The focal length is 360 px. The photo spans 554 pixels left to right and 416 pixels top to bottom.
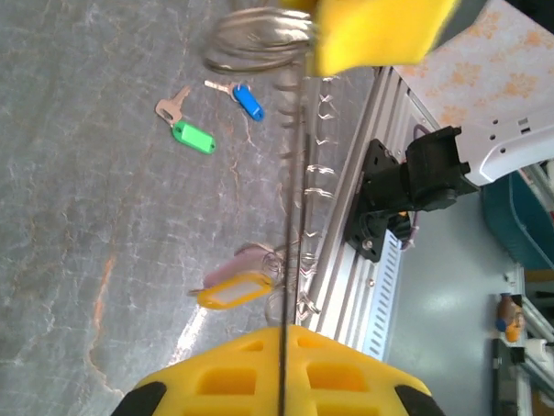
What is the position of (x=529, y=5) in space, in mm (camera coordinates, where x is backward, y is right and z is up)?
(-120, 84, 67)

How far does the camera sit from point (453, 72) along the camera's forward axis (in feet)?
2.20

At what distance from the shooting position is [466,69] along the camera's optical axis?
2.154 feet

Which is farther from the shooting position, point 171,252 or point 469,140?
point 469,140

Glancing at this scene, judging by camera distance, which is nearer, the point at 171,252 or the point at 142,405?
the point at 142,405

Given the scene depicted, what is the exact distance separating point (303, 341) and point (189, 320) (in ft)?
0.83

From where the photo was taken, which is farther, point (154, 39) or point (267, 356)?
point (154, 39)

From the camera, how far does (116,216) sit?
295mm

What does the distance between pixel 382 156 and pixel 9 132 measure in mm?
486

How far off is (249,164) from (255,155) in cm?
1.7

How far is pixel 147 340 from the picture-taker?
0.936 ft

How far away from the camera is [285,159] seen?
44.4 cm

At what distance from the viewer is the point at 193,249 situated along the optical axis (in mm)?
333

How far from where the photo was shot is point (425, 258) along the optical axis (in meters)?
0.60

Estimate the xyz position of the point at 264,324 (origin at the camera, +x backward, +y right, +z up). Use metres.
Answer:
(-0.361, -0.012, -0.117)

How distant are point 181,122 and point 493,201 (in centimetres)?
72.6

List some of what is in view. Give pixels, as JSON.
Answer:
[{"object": "yellow-orange tagged key", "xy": [230, 290]}]

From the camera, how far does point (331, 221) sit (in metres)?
0.47
